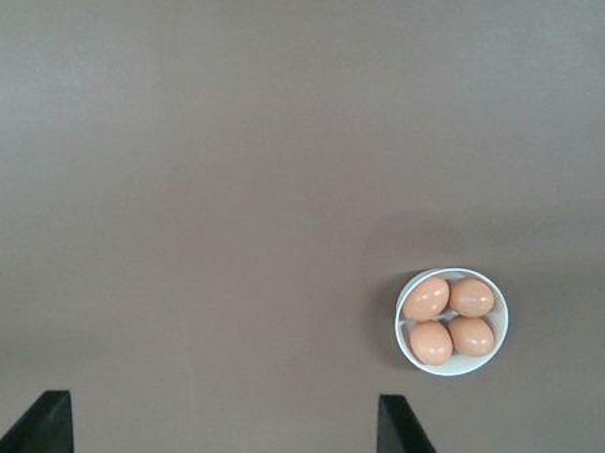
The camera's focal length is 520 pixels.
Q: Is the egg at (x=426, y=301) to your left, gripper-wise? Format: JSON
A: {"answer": false}
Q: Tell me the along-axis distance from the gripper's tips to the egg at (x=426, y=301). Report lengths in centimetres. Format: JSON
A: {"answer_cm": 37.1}
